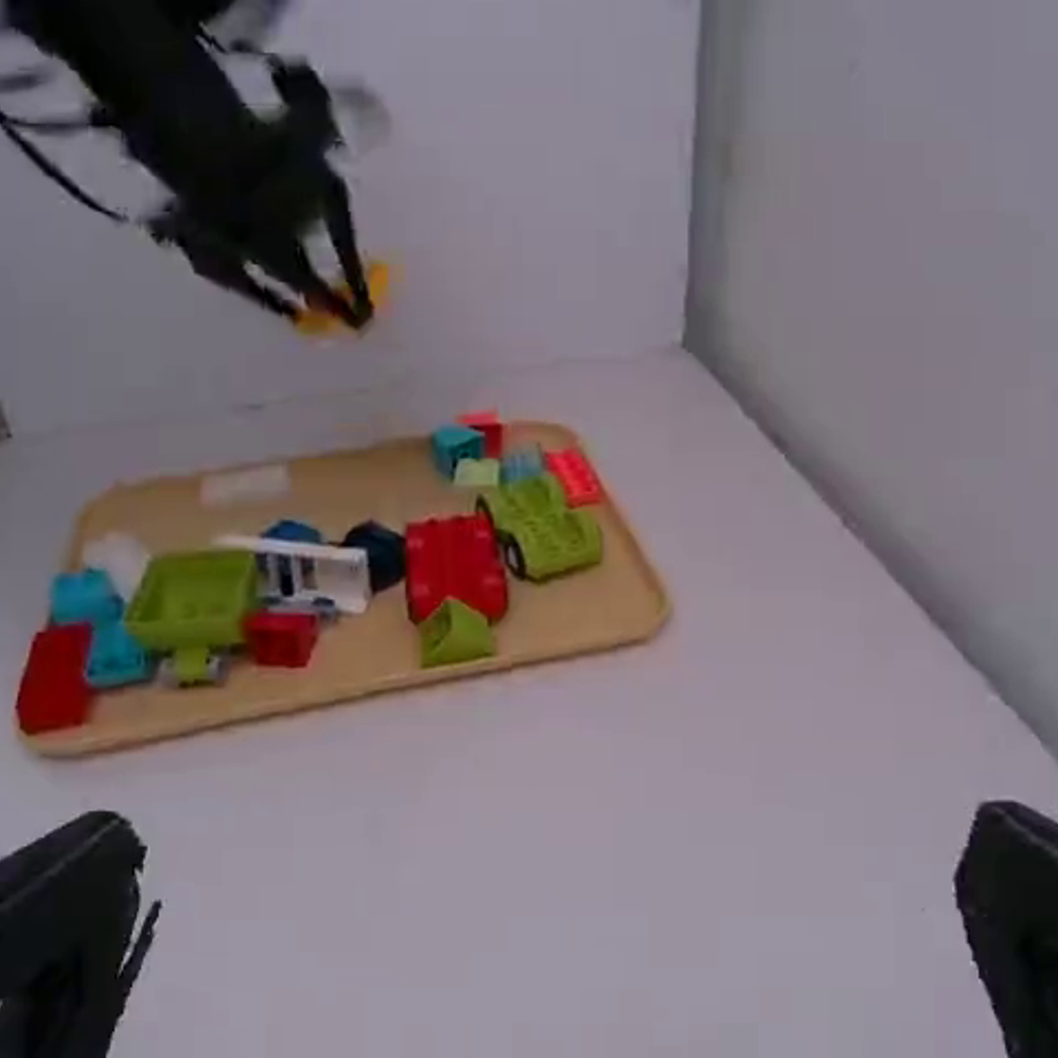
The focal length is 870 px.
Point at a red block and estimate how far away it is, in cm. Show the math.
Location: (54, 677)
Edge pixels: (21, 681), (87, 678)
Span in pixels = √((87 - 21)² + (681 - 678)²) = 66 px
True span ≈ 3.5 cm
Distance from the camera = focal length × true span / span in pixels = 870 × 3.5 / 66 = 46.1 cm
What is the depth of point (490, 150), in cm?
71.8
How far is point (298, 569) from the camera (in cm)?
54.7
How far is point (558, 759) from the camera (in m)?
0.453
